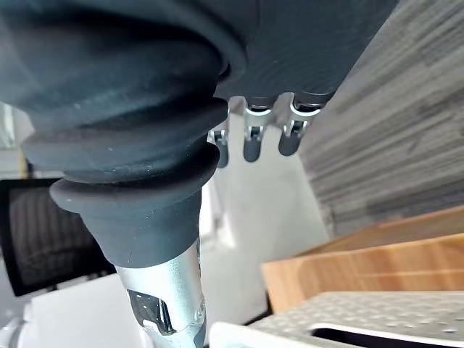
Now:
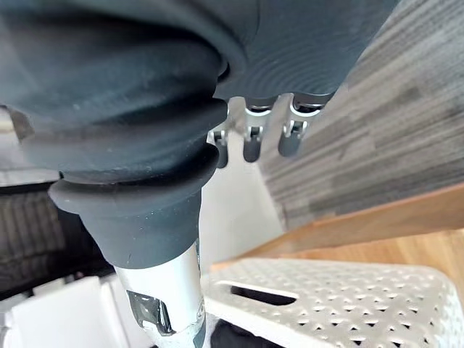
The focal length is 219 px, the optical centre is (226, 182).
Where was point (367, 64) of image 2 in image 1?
[447, 39]
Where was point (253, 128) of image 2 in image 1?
on the gripper
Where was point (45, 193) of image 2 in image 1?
hidden
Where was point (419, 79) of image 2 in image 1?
out of view
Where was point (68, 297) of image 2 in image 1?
[100, 297]
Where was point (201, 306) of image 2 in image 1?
on the gripper
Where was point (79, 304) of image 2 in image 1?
[112, 306]
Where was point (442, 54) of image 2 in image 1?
out of view
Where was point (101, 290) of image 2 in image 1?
hidden
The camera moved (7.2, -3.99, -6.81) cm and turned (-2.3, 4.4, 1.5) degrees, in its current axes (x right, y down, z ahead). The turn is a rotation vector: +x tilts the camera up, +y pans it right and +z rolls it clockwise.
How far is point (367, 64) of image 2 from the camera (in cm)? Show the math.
Match in image 1: (447, 39)
Lens distortion: too large to triangulate
Depth by eye ~ 50.5 cm
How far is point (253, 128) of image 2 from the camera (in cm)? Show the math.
Match in image 1: it moves with the camera, so can't triangulate
Depth by eye ~ 16.1 cm
